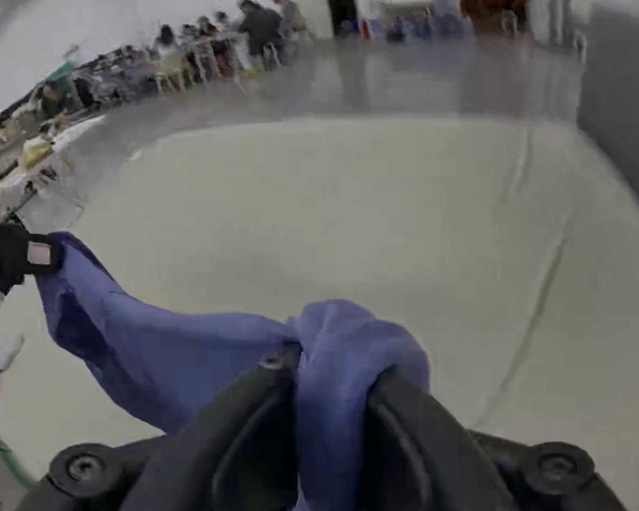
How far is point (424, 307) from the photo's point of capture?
0.57 m

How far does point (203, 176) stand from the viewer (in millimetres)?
1089

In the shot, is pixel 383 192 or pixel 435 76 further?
pixel 435 76

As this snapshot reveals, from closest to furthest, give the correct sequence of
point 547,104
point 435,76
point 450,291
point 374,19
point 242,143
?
point 450,291
point 242,143
point 547,104
point 435,76
point 374,19

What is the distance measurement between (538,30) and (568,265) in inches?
258.10

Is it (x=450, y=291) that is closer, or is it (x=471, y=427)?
(x=471, y=427)

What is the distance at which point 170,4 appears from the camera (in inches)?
204.88

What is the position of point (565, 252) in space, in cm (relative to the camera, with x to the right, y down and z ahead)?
(57.3, 1.5, 57.8)

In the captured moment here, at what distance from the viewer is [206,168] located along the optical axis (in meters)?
1.14

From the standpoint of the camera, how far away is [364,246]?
71.4 cm

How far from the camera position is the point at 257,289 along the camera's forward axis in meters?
0.67

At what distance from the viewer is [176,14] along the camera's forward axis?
5.40 meters

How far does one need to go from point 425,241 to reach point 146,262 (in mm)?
744

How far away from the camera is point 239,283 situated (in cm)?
69.1

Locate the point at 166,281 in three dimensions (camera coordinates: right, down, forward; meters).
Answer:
(-0.388, 0.074, 0.728)

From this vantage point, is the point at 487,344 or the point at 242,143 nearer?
the point at 487,344

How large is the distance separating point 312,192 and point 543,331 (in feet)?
2.29

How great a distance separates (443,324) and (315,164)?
2.275 feet

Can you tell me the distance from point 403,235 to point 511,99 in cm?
297.2

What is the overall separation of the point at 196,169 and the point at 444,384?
44.39 inches

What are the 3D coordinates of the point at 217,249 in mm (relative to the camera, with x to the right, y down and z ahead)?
(-266, -12, 785)

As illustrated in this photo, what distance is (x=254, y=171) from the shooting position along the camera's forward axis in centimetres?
105.3

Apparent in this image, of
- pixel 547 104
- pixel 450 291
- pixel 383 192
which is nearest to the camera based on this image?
pixel 450 291
